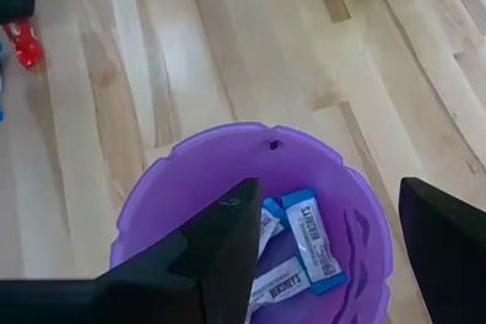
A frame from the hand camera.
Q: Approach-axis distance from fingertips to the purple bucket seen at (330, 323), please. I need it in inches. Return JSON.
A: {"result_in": 5.8}
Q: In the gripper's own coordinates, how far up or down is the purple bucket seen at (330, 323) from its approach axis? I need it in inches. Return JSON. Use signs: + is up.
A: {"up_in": -7.9}
